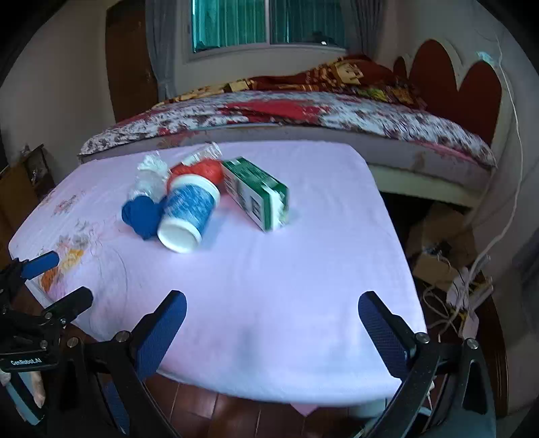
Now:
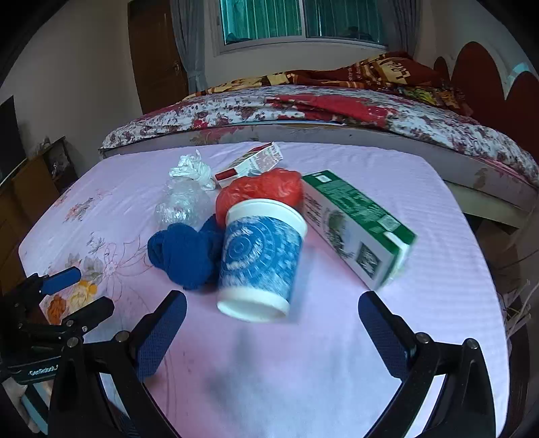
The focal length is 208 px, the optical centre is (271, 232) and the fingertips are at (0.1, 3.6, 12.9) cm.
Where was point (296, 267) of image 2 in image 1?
[208, 214]
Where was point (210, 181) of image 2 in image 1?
[166, 173]
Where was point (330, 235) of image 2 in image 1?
[238, 198]
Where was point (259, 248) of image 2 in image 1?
[182, 200]
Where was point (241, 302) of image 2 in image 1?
[168, 226]
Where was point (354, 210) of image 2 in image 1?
[247, 177]
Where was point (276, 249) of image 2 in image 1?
[192, 200]
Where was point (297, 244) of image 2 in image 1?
[208, 200]
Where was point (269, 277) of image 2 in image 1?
[185, 214]
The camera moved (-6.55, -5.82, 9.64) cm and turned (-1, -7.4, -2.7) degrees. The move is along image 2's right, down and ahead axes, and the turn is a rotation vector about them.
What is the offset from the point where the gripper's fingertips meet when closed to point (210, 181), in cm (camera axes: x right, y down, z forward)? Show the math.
Match in image 1: (166, 173)
Lens distortion: too large to triangulate
Estimated depth ≈ 30.6 cm
Right of the camera ≈ -9.5 cm
Down from the camera ≈ -7.9 cm
Offset = (right, down, depth) - fingertips = (-9.5, -7.9, 30.6) - (0.1, 3.6, 12.9) = (-9.6, -11.5, 17.7) cm
Would the fingertips close on that exact spot? no
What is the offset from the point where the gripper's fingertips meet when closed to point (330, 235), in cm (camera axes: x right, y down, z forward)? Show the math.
Match in image 1: (238, 198)
Lens distortion: small
Without the rotation = (238, 198) rotated by (1, 7.4, 2.7) degrees = (267, 194)
Shift in x = 267 - 330 = -63 px
Pixels from centre = 267 - 271 = -4 px
Depth = (focal length × move right - pixels from centre × move ahead) / shift = (208 × (-6.55) - (-4) × 9.64) / (-63) = (-1362.4 - (-38.56)) / (-63) = -1323.84 / (-63) = 21.0 cm
Right of the camera ≈ 6.2 cm
Down from the camera ≈ 0.3 cm
Offset = (right, down, depth) - fingertips = (6.2, 0.3, 21.0) - (0.1, 3.6, 12.9) = (6.1, -3.3, 8.1) cm
Would the fingertips close on that exact spot? no
